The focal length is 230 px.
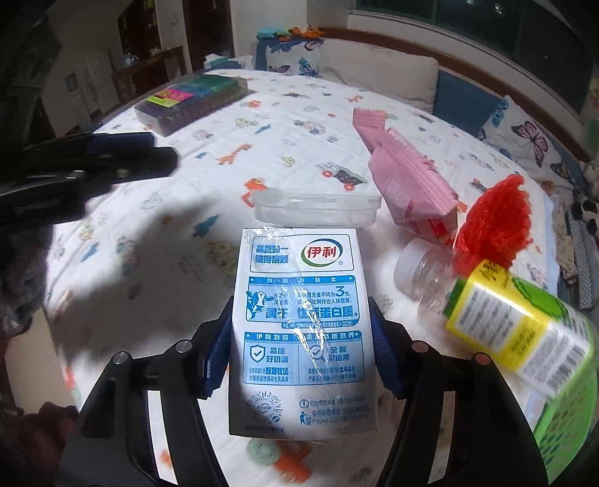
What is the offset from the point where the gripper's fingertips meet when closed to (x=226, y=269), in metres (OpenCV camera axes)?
(-0.059, -0.015, 0.041)

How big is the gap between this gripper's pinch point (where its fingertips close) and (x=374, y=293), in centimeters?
5.9

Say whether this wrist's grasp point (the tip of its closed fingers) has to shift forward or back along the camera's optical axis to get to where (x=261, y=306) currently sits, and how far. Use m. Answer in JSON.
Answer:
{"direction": "back", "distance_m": 0.030}

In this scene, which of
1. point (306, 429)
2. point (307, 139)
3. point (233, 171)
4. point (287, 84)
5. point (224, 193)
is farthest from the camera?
point (287, 84)

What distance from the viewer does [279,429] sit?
0.068 m

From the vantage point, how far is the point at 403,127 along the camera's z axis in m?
0.313

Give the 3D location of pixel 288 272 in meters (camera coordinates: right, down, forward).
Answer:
(-0.006, 0.015, 0.110)

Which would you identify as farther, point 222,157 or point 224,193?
point 222,157

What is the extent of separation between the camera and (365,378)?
8.1 centimetres

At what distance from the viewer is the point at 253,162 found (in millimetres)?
249

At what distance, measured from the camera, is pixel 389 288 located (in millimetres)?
160

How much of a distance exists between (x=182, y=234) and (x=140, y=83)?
3.447 meters

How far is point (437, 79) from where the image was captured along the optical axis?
734 mm

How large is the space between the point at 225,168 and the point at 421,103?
38.40 inches

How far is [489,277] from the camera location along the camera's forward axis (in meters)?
0.093

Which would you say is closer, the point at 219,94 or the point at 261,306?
the point at 261,306

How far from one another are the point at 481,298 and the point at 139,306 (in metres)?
0.233

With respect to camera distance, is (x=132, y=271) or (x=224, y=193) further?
(x=224, y=193)

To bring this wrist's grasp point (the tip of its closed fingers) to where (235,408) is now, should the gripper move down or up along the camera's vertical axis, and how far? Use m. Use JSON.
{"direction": "down", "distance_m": 0.030}

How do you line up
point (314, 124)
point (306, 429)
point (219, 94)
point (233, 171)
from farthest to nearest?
point (219, 94)
point (314, 124)
point (233, 171)
point (306, 429)

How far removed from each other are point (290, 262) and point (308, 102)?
0.360m

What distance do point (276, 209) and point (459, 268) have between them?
0.359 ft

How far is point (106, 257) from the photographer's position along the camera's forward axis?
174 mm

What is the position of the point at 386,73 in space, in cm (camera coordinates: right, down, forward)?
(37.5, -74.1, 76.7)

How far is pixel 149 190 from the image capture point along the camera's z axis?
22.8 centimetres

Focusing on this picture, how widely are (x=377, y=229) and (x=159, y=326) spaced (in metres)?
0.195

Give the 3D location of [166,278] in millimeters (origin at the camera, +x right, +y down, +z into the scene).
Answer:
(-111, 31, 164)
